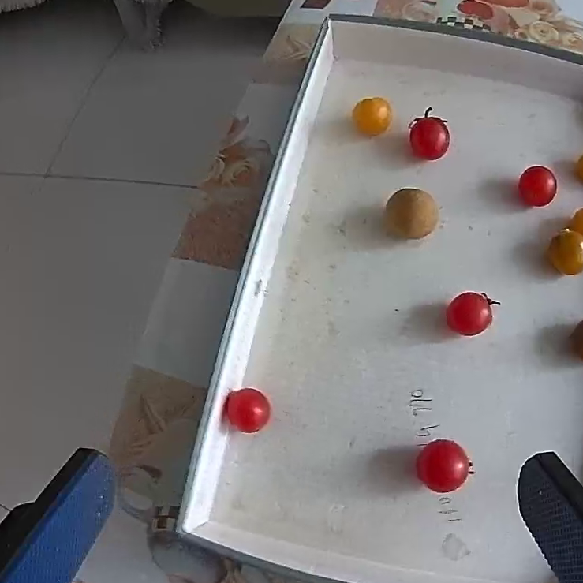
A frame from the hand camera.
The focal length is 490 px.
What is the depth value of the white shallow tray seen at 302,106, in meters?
0.242 meters.
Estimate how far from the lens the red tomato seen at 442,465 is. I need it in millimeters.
188 millimeters.
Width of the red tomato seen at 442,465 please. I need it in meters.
0.023 meters.
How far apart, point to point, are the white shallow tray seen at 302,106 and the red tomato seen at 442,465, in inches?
7.4 inches.
